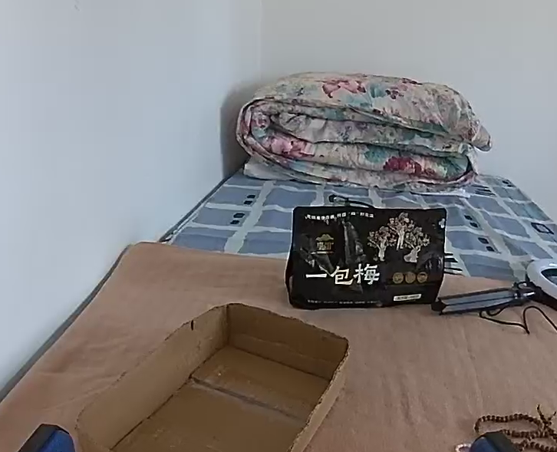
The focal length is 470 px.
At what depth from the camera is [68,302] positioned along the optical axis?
2.082 feet

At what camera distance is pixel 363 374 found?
54.1 cm

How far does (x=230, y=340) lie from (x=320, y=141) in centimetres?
91.2

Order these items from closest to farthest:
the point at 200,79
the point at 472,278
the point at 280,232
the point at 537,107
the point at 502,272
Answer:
the point at 472,278, the point at 502,272, the point at 280,232, the point at 200,79, the point at 537,107

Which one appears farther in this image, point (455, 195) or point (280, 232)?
point (455, 195)

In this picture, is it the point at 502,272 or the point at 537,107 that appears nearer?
the point at 502,272

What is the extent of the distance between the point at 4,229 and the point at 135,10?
466 mm

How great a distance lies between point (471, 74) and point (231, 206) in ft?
3.76

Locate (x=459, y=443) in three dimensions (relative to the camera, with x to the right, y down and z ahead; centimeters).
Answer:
(19.1, 21.9, 42.8)

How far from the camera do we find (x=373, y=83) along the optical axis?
1344 mm

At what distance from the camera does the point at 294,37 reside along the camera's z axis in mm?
1744

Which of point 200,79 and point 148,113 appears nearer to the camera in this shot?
point 148,113

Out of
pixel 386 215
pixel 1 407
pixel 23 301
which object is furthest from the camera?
pixel 386 215

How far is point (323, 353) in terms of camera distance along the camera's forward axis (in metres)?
0.52

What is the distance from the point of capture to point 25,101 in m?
0.50

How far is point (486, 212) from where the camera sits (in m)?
1.26

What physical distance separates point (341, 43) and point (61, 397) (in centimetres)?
162.3

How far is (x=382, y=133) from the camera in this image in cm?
135.4

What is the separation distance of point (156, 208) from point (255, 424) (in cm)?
59.8

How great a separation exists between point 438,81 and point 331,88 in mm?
629

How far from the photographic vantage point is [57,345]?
1.817ft

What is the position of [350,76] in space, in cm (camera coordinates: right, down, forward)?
(22.0, -46.8, 141.1)

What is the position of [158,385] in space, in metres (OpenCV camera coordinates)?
(-0.126, 0.165, 0.464)
